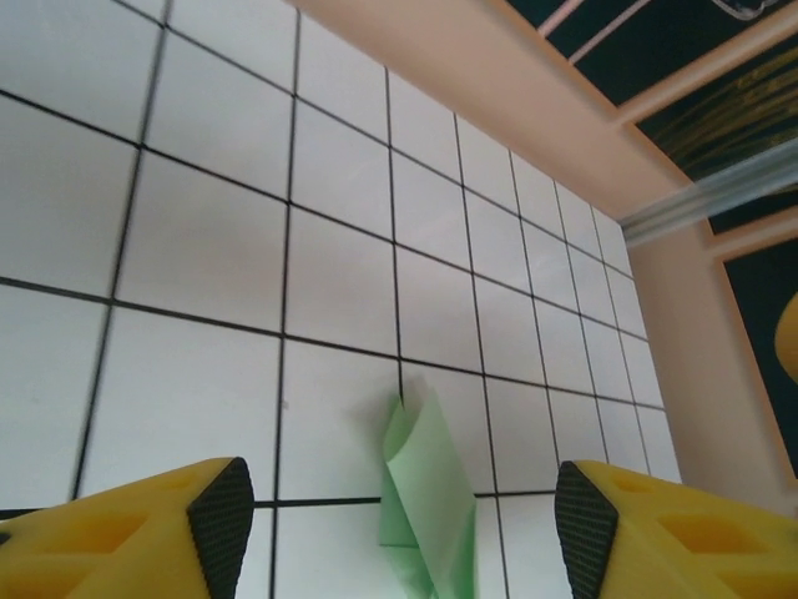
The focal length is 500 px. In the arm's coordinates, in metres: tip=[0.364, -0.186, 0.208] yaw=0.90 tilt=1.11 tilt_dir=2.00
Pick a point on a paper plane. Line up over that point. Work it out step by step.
Paper plane: pixel (424, 487)
Spot straight below the gripper: (112, 519)
Error right in the picture ≈ 0.199 m
Error up in the picture ≈ 0.029 m
Picture right, in the arm's axes = (cos(yaw), sin(yaw)) = (cos(0.90), sin(0.90)) = (0.622, 0.783)
Picture up, in the arm's axes = (-sin(yaw), cos(yaw)) = (-0.783, 0.622)
Move = error right · picture right + error up · picture up = 0.199 · (0.622, 0.783) + 0.029 · (-0.783, 0.622) = (0.101, 0.174) m
New position = tip + move = (0.364, -0.186) + (0.101, 0.174) = (0.465, -0.012) m
Length of the move = √(0.101² + 0.174²) = 0.201 m
Lined up to begin with (within 0.02 m)? 0.201 ≥ 0.02, so no
